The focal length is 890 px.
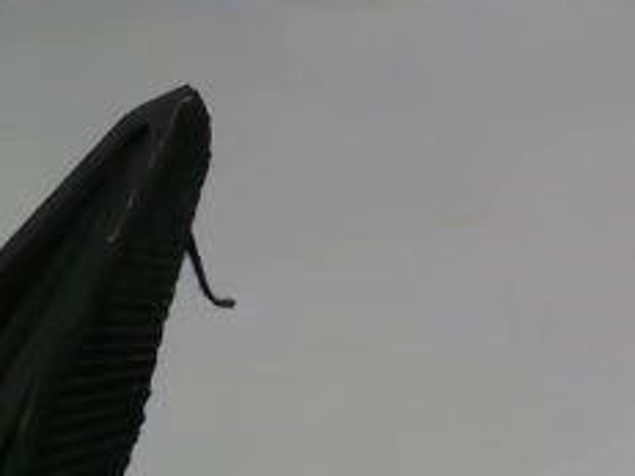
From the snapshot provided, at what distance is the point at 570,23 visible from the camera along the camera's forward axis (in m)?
0.43

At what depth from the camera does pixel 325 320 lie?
31.9 centimetres

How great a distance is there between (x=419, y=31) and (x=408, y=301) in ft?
0.57

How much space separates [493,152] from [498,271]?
66 mm

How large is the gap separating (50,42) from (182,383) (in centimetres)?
23.6

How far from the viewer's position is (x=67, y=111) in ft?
1.40

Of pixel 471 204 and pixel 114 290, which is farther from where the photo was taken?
pixel 471 204

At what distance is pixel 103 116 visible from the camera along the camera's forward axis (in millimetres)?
420

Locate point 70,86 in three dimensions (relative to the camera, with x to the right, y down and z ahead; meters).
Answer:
(-0.115, -0.073, 0.440)

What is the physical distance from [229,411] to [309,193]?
0.10 meters

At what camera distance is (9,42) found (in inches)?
18.72

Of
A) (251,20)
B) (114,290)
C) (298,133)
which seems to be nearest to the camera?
(114,290)

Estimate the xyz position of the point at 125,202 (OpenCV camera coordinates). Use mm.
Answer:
(-19, -4, 95)

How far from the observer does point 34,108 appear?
0.43m

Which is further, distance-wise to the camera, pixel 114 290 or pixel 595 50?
pixel 595 50

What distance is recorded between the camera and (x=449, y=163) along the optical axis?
366 mm

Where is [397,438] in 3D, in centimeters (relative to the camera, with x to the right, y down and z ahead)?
(2.6, 6.2, 28.3)

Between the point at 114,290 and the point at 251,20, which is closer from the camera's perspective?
the point at 114,290

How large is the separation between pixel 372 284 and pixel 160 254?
0.23m

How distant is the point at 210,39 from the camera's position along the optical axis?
45.6 cm

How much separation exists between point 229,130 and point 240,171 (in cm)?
3.0

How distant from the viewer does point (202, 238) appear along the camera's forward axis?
35.6cm

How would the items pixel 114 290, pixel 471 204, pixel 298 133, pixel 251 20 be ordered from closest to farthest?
pixel 114 290 → pixel 471 204 → pixel 298 133 → pixel 251 20
